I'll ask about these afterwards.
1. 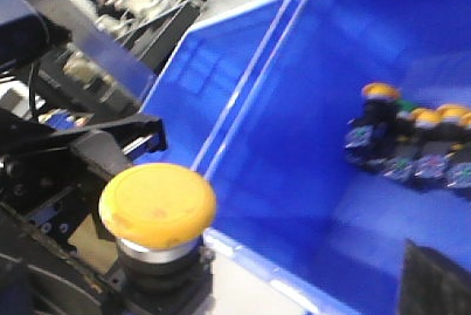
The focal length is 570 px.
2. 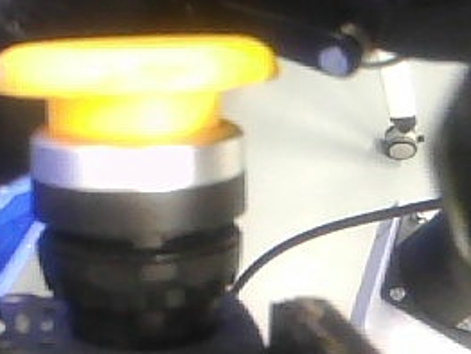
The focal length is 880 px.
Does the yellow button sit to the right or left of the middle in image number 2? Left.
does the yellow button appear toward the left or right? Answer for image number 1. Left.
